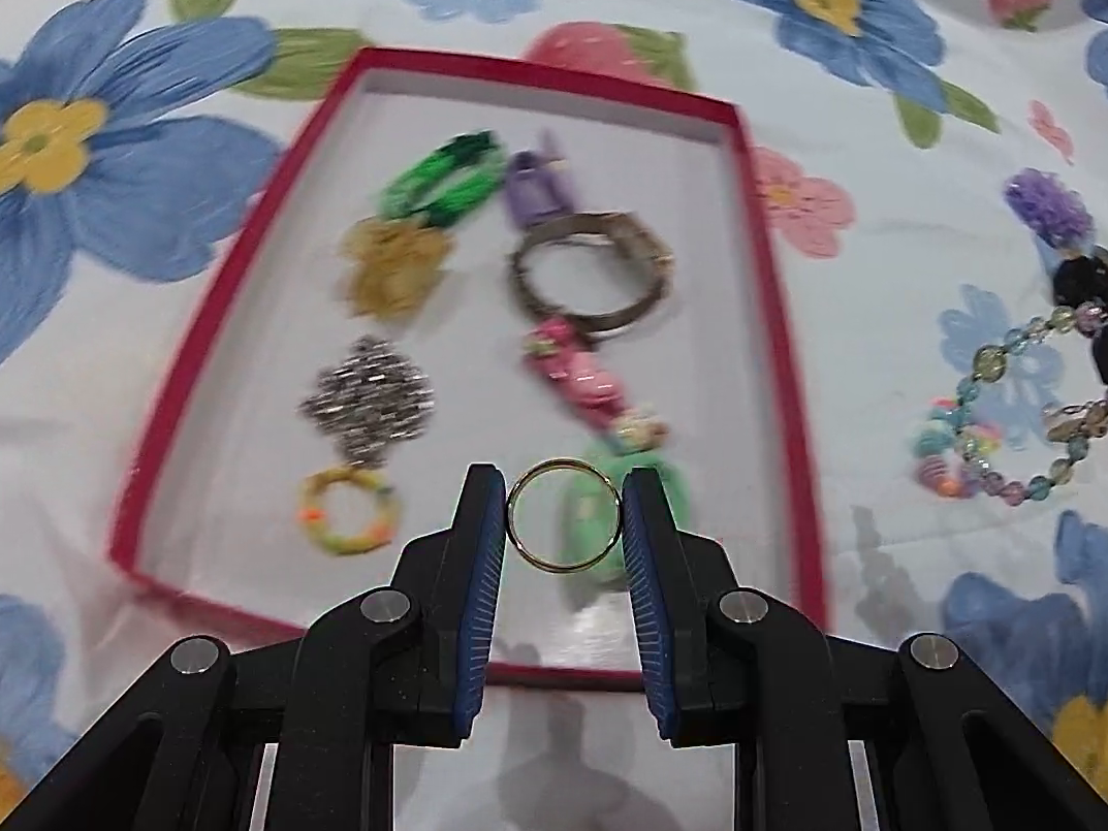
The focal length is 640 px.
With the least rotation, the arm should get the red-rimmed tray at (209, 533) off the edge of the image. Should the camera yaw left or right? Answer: right
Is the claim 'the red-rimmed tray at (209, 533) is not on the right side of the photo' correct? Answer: yes
